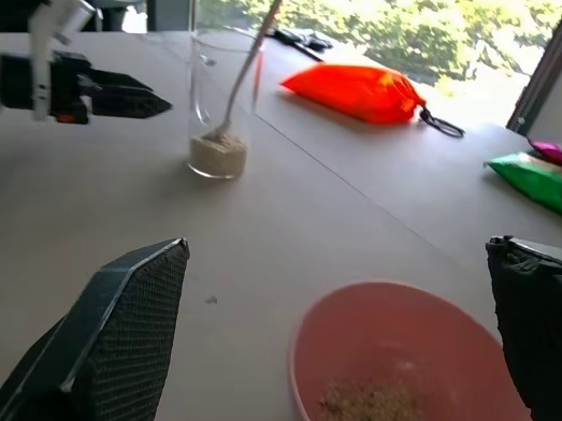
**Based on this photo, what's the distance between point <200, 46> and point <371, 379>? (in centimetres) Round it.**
29 centimetres.

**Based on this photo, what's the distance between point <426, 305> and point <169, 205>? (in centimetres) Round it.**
24 centimetres.

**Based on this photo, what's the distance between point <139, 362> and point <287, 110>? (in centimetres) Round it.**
55 centimetres.

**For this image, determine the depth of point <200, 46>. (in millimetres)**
362 millimetres.

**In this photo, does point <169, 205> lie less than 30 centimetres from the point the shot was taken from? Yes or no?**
No.

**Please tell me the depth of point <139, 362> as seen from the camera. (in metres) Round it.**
0.07 metres.

